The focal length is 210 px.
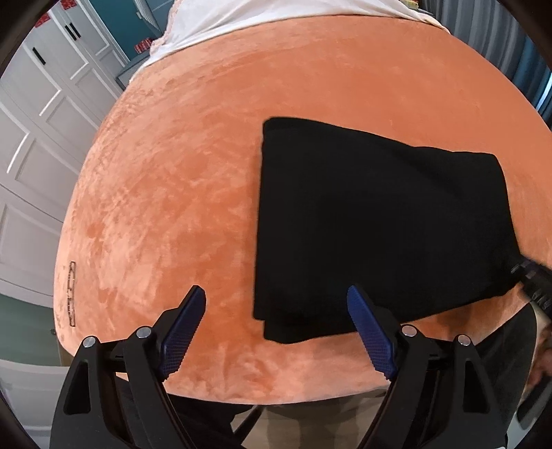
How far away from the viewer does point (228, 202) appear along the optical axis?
263 mm

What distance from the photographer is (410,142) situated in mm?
257

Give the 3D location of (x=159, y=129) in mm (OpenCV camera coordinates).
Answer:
(-248, -221, 373)

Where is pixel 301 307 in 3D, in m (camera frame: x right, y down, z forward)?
(0.024, 0.070, 0.194)

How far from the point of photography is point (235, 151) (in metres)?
0.296

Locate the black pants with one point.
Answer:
(379, 220)

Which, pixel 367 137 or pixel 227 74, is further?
pixel 227 74

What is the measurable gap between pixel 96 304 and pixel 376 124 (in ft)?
1.750

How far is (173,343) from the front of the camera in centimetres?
7.7

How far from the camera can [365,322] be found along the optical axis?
94 mm

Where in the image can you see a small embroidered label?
(70,293)

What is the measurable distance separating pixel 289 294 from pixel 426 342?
5.68 inches

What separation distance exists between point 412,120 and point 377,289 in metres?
0.287

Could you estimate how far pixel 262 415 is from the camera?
0.538 meters

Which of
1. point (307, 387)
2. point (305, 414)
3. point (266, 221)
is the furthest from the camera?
point (305, 414)

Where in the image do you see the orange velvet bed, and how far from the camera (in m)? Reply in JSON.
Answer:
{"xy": [194, 180], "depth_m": 0.292}

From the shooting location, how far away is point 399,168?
0.229 metres

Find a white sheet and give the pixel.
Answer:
[276, 13]

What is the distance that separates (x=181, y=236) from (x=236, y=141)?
0.162 meters

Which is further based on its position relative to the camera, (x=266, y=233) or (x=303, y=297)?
(x=266, y=233)

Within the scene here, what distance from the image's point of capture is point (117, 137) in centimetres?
41.9
